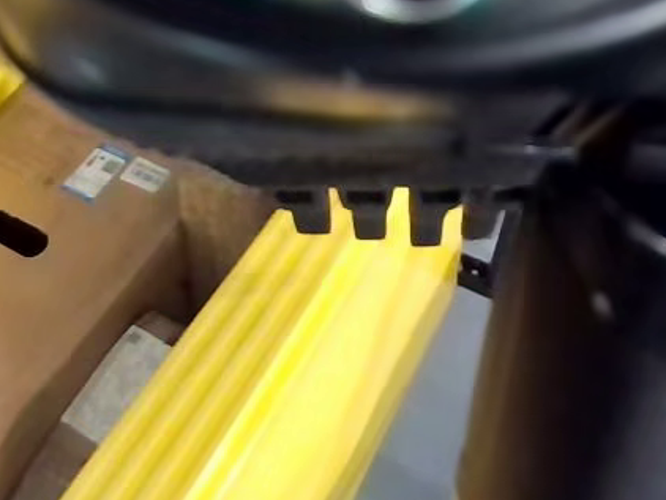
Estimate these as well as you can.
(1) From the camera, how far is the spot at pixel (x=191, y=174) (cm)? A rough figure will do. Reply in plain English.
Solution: Looking through the camera, the spot at pixel (x=191, y=174) is about 39 cm away.
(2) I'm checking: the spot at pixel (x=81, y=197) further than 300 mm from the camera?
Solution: Yes
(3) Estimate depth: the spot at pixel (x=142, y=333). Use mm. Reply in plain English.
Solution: The depth of the spot at pixel (x=142, y=333) is 374 mm.
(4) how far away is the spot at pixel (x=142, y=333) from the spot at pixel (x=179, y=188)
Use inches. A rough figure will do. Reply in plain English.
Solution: The real-world distance between the spot at pixel (x=179, y=188) and the spot at pixel (x=142, y=333) is approximately 5 in.
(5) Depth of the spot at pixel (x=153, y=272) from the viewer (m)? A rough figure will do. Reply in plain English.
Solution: Seen from the camera, the spot at pixel (x=153, y=272) lies at a depth of 0.39 m.
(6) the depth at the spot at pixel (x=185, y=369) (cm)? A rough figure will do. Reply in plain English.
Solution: Along the camera's viewing axis, the spot at pixel (x=185, y=369) is 22 cm out.
